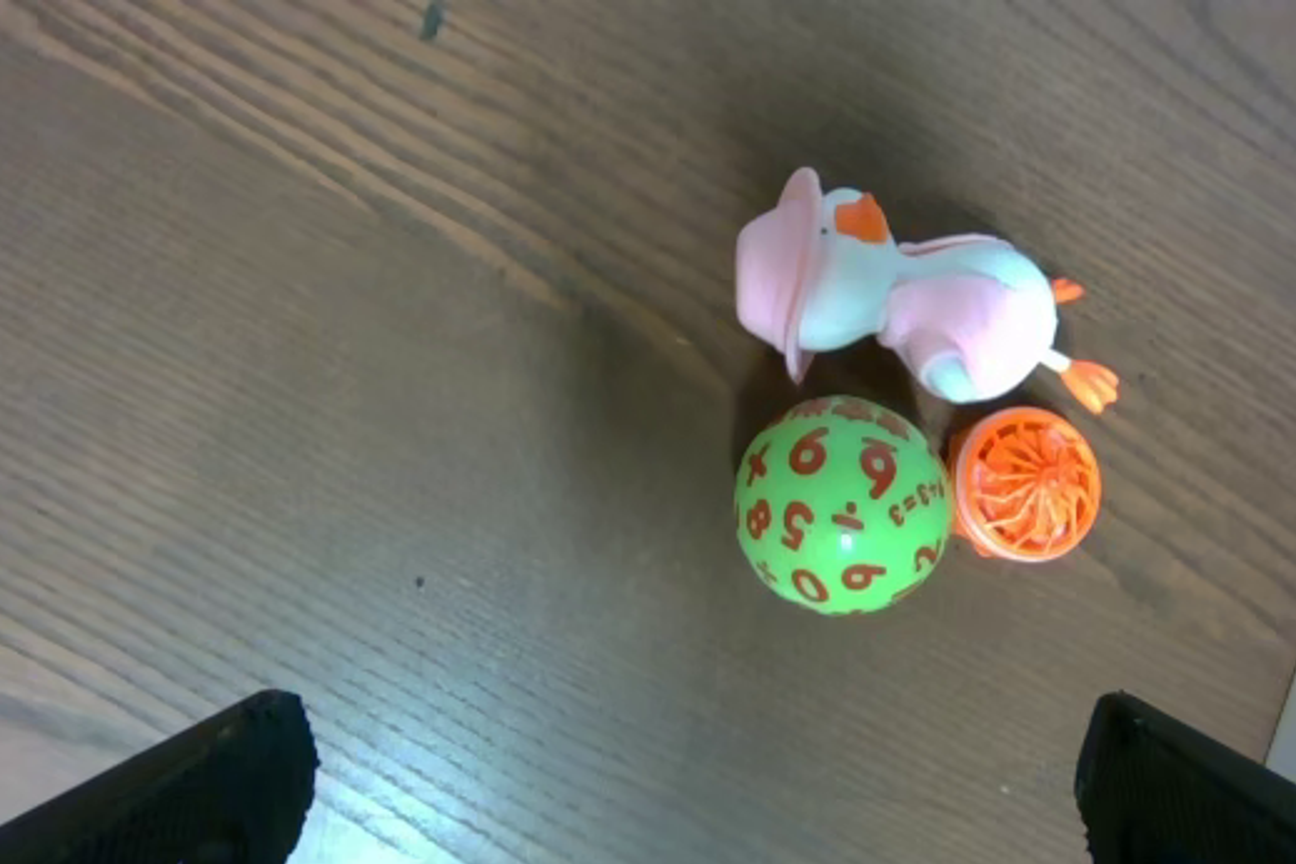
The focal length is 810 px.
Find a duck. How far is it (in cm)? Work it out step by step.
Location: (952, 298)
Edge pixels: (736, 250), (1116, 390)
Size in the image = sqrt((1116 - 736)^2 + (390 - 250)^2) = 405 px
Real size ≈ 13.3 cm
Distance from the camera = focal length * real size / size in the image = 810 * 13.3 / 405 = 26.6 cm
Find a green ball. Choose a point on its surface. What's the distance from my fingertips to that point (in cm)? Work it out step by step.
Where the fingertips would meet: pixel (674, 736), depth ≈ 9.5 cm
Green ball: pixel (845, 503), depth ≈ 22.0 cm
Ahead = object depth - fingertip depth = 22.0 - 9.5 = 12.5 cm
Right of the fingertips ≈ 4.5 cm
Down from the fingertips ≈ -1.9 cm
Total distance = sqrt(ahead^2 + right^2 + down^2) = sqrt(12.5^2 + 4.5^2 + (-1.9)^2) = 13.4 cm
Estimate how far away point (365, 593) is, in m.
0.263
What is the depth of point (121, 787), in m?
0.068
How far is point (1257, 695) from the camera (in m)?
0.301
